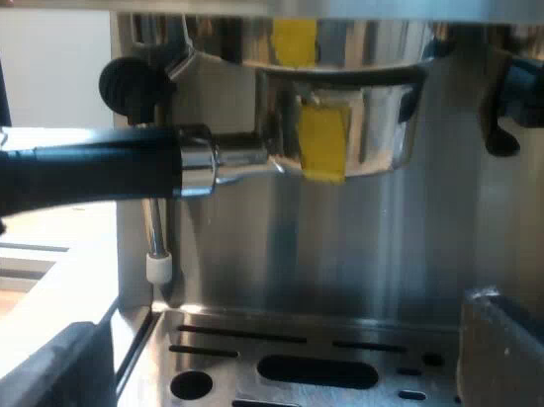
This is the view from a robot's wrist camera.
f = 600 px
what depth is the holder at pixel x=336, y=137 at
21.9cm

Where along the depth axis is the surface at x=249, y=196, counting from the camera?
29.9cm

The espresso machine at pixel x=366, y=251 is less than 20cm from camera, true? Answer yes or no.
No

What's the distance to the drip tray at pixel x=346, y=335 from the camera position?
30.6cm

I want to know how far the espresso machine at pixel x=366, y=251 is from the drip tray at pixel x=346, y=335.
4.4cm

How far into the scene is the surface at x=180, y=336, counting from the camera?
30.3cm

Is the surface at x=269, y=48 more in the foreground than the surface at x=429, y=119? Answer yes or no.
Yes

